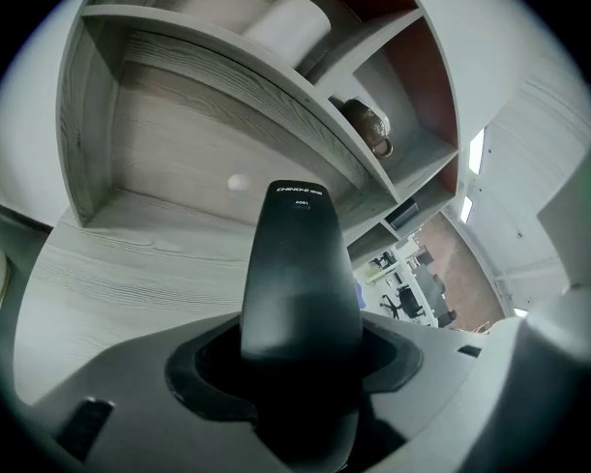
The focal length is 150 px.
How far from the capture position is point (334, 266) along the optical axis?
84 mm

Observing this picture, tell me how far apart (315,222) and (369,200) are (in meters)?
0.355

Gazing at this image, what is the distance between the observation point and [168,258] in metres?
0.228

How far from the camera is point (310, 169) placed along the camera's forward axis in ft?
1.150

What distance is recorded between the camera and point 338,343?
67 mm

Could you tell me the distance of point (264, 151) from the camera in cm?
28.8

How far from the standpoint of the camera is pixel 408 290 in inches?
74.00

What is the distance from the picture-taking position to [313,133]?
0.262m

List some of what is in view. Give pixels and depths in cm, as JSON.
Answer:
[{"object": "telephone", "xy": [300, 272], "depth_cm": 8.4}]

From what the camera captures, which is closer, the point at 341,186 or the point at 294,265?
the point at 294,265

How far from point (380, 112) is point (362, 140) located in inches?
3.11

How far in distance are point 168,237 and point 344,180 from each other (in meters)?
0.465

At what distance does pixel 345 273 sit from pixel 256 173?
32.1 cm

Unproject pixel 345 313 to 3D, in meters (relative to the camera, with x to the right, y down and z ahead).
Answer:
(0.028, 0.043, 0.073)

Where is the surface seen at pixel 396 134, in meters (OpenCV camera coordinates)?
(0.268, -0.273, 0.299)

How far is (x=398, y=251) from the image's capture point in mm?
2164

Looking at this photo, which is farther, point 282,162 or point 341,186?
point 341,186

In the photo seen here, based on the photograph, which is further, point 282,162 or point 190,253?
point 282,162
